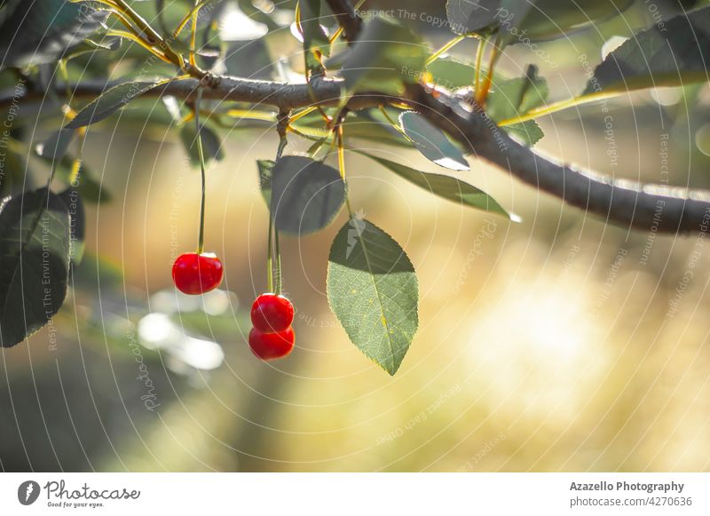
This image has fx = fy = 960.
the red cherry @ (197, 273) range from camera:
0.31 m
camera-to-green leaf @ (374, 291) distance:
0.29 m
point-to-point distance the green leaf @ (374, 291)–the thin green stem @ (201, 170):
0.07 m
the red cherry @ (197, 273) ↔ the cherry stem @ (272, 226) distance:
0.03 m
